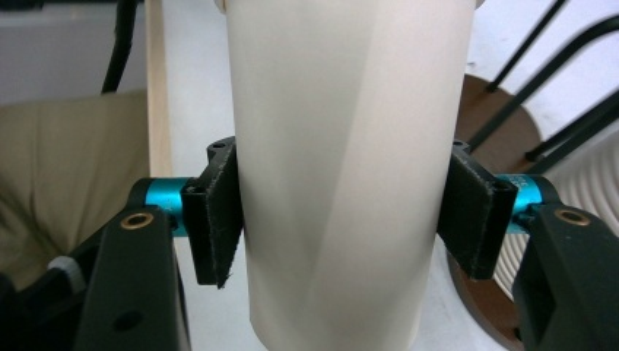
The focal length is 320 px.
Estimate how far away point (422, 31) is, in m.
0.061
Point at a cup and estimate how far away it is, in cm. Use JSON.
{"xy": [343, 168], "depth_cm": 6.9}
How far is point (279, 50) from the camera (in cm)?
6.4
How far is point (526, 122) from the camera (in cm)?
23.7
